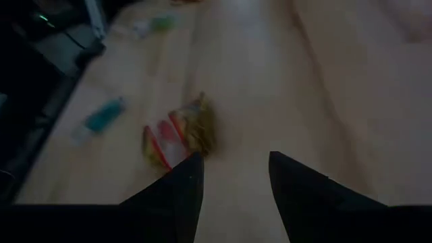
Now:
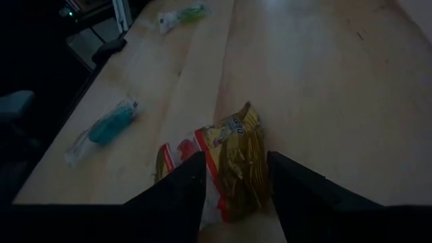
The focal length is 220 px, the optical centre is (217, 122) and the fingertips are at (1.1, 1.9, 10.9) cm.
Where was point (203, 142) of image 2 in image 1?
[174, 120]
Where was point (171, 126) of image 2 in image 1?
[150, 112]
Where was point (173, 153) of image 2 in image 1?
[154, 131]
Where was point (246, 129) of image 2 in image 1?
[202, 109]
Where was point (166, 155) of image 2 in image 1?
[150, 133]
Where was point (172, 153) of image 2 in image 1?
[154, 131]
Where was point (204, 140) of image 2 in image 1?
[174, 118]
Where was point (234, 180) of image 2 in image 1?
[194, 138]
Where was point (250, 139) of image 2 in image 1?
[204, 115]
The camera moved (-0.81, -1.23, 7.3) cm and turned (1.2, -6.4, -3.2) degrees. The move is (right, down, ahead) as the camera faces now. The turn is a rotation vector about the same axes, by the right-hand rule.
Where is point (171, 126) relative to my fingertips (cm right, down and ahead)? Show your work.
Same point in image 1: (150, 112)
Lens distortion: small
Corrected for the turn = (150, 112) rotated by (-1.2, 6.4, 3.2) degrees = (177, 114)
Shift in y = 114 - 126 = -12 px
Pixels from centre = 114 - 122 = -8 px
Depth = (focal length * move down - pixels from centre * move ahead) / shift = (220 * (-1.23) - (-8) * 7.3) / (-12) = (-270.6 - (-58.4)) / (-12) = -212.2 / (-12) = 17.7 cm
Right of the camera = (x - centre x) * depth / focal length = (171 - 217) * 17.7 / 220 = -3.7 cm
Down from the camera = (y - centre y) * depth / focal length = (126 - 122) * 17.7 / 220 = 0.3 cm
Offset = (right, down, depth) - fingertips = (-3.7, 0.3, 17.7) - (1.1, 1.9, 10.9) = (-4.8, -1.6, 6.8) cm
If I closed now, would that point be between the fingertips? no
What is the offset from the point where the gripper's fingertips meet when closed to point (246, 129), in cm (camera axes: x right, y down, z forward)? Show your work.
Same point in image 1: (202, 109)
Lens distortion: small
Corrected for the turn = (202, 109) rotated by (-1.2, 6.4, 3.2) degrees = (227, 114)
Shift in x = 227 - 246 = -19 px
Pixels from centre = 227 - 217 = 10 px
Depth = (focal length * move right - pixels from centre * move ahead) / shift = (220 * (-0.81) - 10 * 7.3) / (-19) = (-178.2 - 73) / (-19) = -251.2 / (-19) = 13.2 cm
Right of the camera = (x - centre x) * depth / focal length = (246 - 217) * 13.2 / 220 = 1.7 cm
Down from the camera = (y - centre y) * depth / focal length = (129 - 122) * 13.2 / 220 = 0.4 cm
Offset = (right, down, depth) - fingertips = (1.7, 0.4, 13.2) - (1.1, 1.9, 10.9) = (0.6, -1.5, 2.3) cm
If I closed now, would that point be between the fingertips? no
